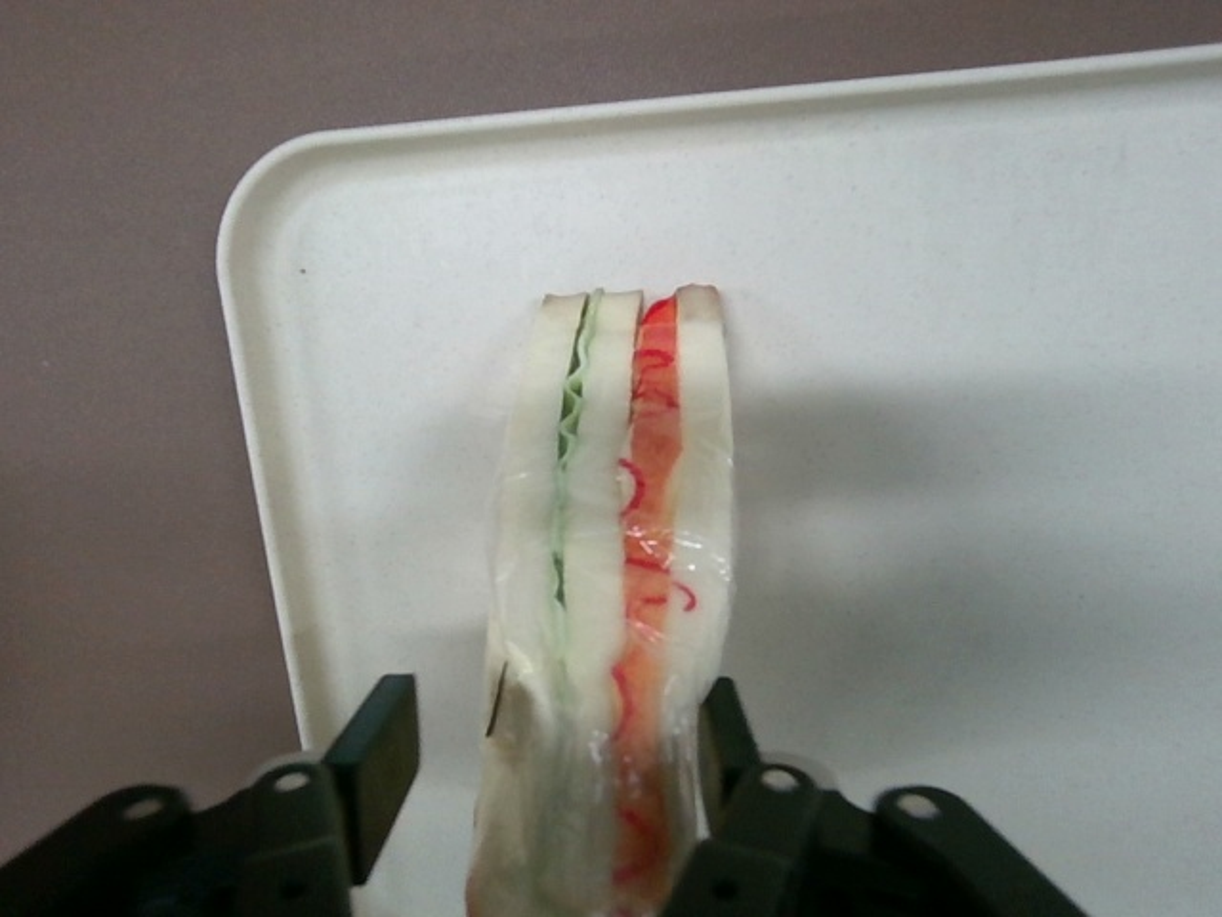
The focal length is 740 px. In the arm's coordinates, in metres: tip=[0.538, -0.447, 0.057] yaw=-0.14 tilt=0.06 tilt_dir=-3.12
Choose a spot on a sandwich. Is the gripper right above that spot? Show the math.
Sandwich: pixel (611, 612)
Where the gripper would land: (561, 705)
Gap right in the picture: about 0.012 m
Gap up in the picture: about 0.027 m
Picture right, in the arm's axes = (cos(yaw), sin(yaw)) = (cos(-0.14), sin(-0.14)) = (0.990, -0.140)
Picture up, in the arm's axes = (-sin(yaw), cos(yaw)) = (0.140, 0.990)
Move = gap right * picture right + gap up * picture up = 0.012 * (0.990, -0.140) + 0.027 * (0.140, 0.990) = (0.016, 0.025) m
New position = tip + move = (0.538, -0.447) + (0.016, 0.025) = (0.554, -0.422) m
Length of the move = sqrt(0.016^2 + 0.025^2) = 0.030 m
Lined up (within 0.02 m)? 0.030 >= 0.02, so no
